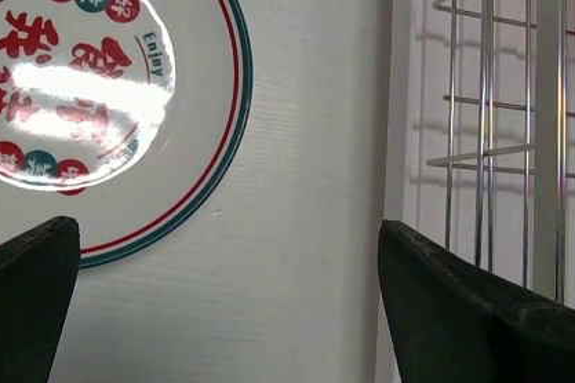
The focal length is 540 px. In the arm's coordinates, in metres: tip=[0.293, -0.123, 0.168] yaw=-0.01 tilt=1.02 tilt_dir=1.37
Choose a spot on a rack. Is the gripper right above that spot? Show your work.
Rack: at (545, 110)
Where the gripper would land: (158, 230)
Gap right in the image ≈ 0.130 m
Gap up in the image ≈ 0.045 m
Image right, in the arm's axes = (cos(yaw), sin(yaw)) = (cos(-0.01), sin(-0.01)) = (1.000, -0.010)
Image up, in the arm's axes = (-sin(yaw), cos(yaw)) = (0.010, 1.000)
Move = gap right × image right + gap up × image up = 0.130 × (1.000, -0.010) + 0.045 × (0.010, 1.000) = (0.130, 0.044) m
Goal = tip + move = (0.293, -0.123) + (0.130, 0.044) = (0.423, -0.079) m
Length of the move = √(0.130² + 0.044²) = 0.137 m
Lined up (within 0.02 m)? 0.137 ≥ 0.02, so no
